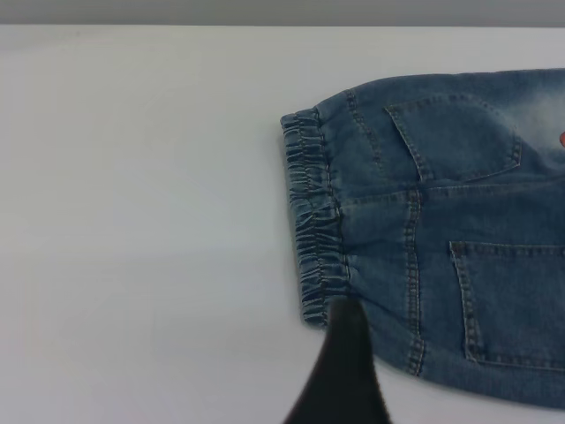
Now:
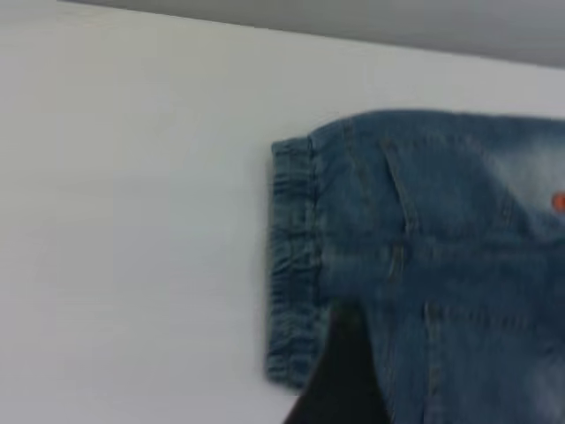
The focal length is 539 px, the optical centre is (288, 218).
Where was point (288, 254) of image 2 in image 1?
[309, 210]
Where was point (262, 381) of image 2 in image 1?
[301, 325]
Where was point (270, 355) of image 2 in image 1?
[304, 301]
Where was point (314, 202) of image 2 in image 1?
[328, 165]
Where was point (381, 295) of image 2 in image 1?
[404, 238]
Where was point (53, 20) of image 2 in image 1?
[70, 45]
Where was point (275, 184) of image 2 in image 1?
[288, 153]
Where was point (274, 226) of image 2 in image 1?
[292, 189]
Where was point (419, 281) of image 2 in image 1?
[439, 219]
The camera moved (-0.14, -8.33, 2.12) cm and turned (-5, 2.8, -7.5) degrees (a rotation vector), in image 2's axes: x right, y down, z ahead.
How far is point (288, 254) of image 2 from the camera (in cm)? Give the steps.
Same point in image 1: (309, 210)
Lens distortion: small
With the camera's turn undone = (309, 210) rotated by (5, -2.8, 7.5) degrees = (287, 164)
Shift in y = 164 − 254 = -90 px
Pixels from centre = 164 − 218 = -54 px
Depth = (focal length × move down − pixels from centre × move ahead) / shift = (539 × (-8.33) − (-54) × 2.12) / (-90) = (-4489.87 − (-114.48)) / (-90) = -4375.39 / (-90) = 48.6 cm
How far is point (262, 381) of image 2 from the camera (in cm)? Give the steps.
Same point in image 1: (301, 325)
Lens distortion: small
With the camera's turn undone = (301, 325) rotated by (5, -2.8, 7.5) degrees = (264, 276)
Shift in y = 276 − 381 = -105 px
Pixels from centre = 276 − 218 = 58 px
Depth = (focal length × move down − pixels from centre × move ahead) / shift = (539 × (-8.33) − 58 × 2.12) / (-105) = (-4489.87 − 122.96) / (-105) = -4612.83 / (-105) = 43.9 cm
